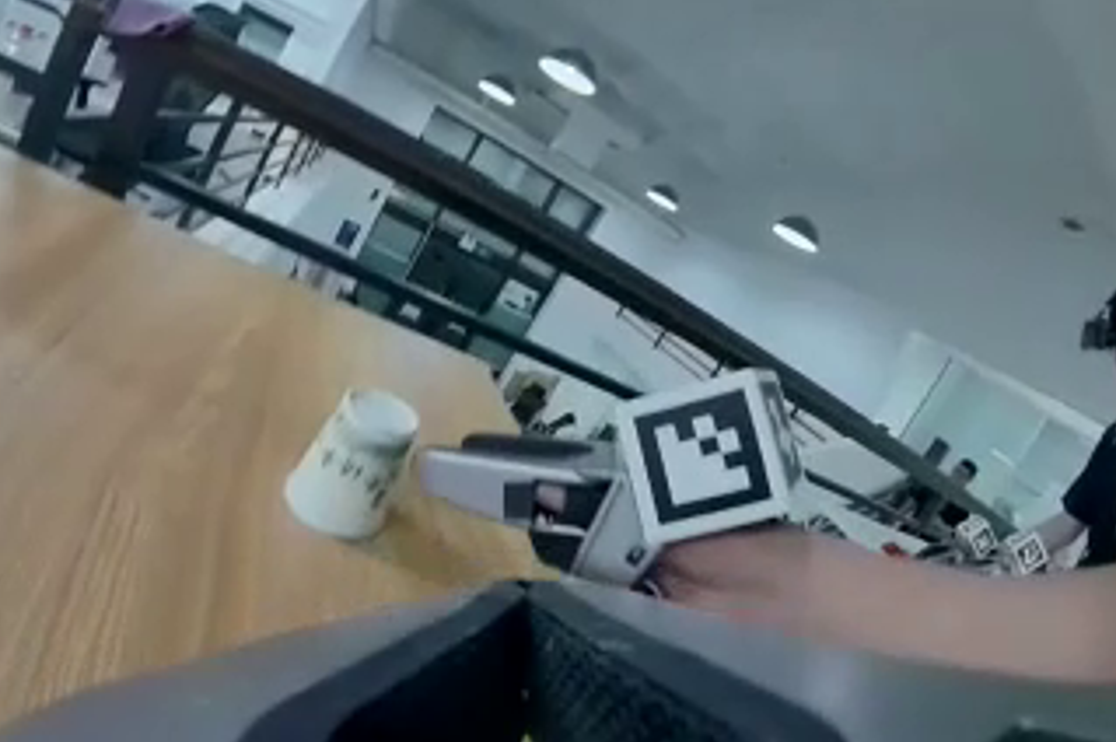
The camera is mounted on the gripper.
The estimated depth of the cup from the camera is 333 millimeters.
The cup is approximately 59 millimeters in width.
